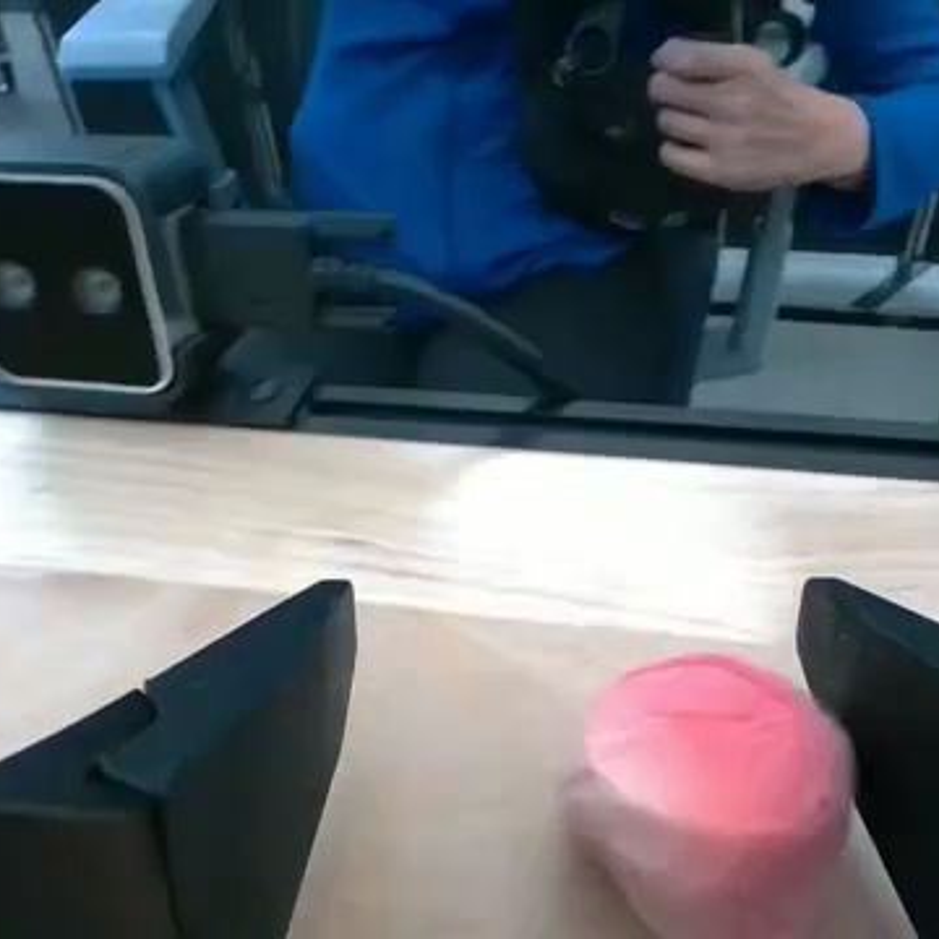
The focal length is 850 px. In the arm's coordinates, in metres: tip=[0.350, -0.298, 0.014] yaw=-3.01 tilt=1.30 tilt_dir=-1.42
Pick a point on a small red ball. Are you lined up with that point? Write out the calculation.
Small red ball: pixel (713, 768)
Going straight down, the gripper lands at: (586, 703)
Gap right in the picture ≈ 0.011 m
Gap up in the picture ≈ -0.026 m
Picture right, in the arm's axes = (cos(yaw), sin(yaw)) = (cos(-3.01), sin(-3.01)) = (-0.991, -0.131)
Picture up, in the arm's axes = (-sin(yaw), cos(yaw)) = (0.131, -0.991)
Move = gap right × picture right + gap up × picture up = 0.011 × (-0.991, -0.131) + (-0.026) × (0.131, -0.991) = (-0.014, 0.024) m
Goal = tip + move = (0.350, -0.298) + (-0.014, 0.024) = (0.336, -0.274) m
Distance to move = √((-0.014)² + 0.024²) = 0.028 m
Lined up (within 0.02 m)? 0.028 ≥ 0.02, so no
